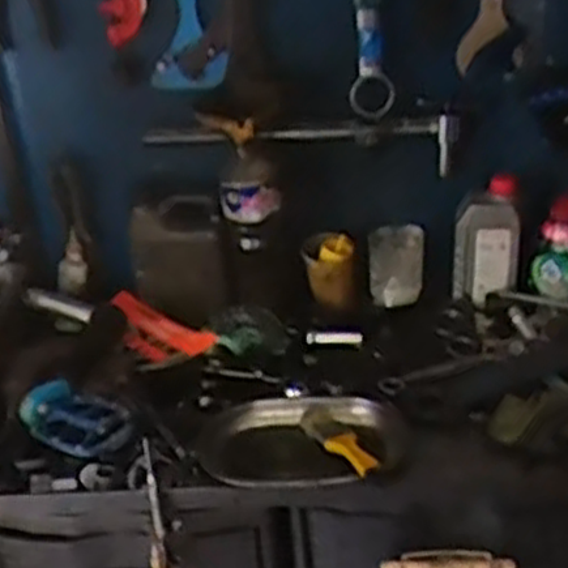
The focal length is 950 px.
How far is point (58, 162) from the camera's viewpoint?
49.33 inches

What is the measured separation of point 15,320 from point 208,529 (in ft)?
1.53

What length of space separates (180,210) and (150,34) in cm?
21.6

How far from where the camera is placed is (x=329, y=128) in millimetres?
1196

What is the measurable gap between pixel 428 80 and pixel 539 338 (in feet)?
1.15

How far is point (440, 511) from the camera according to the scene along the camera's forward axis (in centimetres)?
98.5

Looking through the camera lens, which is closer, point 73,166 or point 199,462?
point 199,462

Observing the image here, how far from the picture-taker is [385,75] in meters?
1.19

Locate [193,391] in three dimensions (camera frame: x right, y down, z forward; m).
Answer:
(-0.111, 0.132, 1.160)

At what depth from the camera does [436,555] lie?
101.9cm

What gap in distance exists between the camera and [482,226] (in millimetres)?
1229

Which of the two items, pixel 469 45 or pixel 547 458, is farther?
pixel 469 45

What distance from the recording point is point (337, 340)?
3.848 ft

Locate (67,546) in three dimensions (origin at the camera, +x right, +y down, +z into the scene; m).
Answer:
(-0.242, 0.292, 1.036)

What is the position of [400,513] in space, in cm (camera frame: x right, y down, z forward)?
(12.3, 24.3, 99.7)

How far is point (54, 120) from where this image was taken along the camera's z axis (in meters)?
1.23

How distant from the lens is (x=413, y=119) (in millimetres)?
1220

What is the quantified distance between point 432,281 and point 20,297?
56.7 centimetres

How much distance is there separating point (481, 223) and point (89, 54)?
53.2 cm

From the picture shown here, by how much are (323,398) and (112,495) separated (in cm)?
26.1

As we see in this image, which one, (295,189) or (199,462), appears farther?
(295,189)
